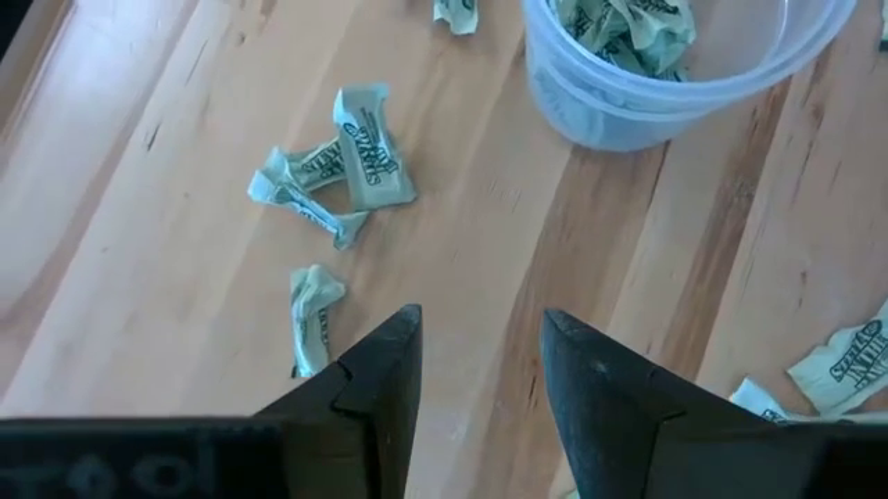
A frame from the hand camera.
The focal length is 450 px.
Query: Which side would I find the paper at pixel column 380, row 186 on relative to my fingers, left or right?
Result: Left.
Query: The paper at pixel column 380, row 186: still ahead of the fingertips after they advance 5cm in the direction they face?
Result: Yes.
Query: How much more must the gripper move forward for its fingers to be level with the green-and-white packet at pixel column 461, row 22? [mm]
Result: 159mm.
